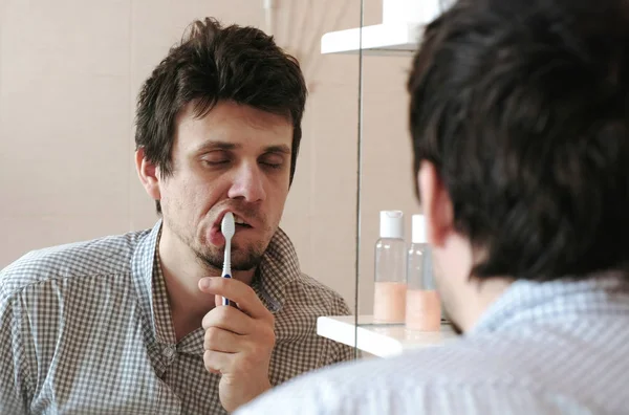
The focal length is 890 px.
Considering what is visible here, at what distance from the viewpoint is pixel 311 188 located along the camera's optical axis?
1.99m

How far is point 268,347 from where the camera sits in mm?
1142

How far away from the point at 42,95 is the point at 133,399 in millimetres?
768

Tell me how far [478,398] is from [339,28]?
1.69 metres

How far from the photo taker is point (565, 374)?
1.28ft

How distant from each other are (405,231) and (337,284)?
1178 mm

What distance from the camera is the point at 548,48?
1.44 ft

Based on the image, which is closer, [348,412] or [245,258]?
[348,412]

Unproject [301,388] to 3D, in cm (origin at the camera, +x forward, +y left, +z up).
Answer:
(41, 1, -8)

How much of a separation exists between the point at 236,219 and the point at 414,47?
0.48 m

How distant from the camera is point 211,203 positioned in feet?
4.04

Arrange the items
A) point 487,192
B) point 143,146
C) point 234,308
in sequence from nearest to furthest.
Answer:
point 487,192 → point 234,308 → point 143,146

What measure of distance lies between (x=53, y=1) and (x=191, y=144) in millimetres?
651

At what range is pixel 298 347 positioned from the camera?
50.9 inches

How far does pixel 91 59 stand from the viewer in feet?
5.74

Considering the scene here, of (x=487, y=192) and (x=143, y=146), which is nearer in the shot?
(x=487, y=192)

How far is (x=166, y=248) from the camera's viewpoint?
50.7 inches

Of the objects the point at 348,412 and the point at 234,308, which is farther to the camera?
the point at 234,308

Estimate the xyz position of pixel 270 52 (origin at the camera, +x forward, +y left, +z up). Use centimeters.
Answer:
(128, 6, 22)

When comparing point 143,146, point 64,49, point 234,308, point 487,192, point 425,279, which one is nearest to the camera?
point 487,192

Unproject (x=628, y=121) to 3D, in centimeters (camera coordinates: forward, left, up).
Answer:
(44, -15, 4)

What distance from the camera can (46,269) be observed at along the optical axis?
49.2 inches

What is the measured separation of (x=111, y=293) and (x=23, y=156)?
0.58 m
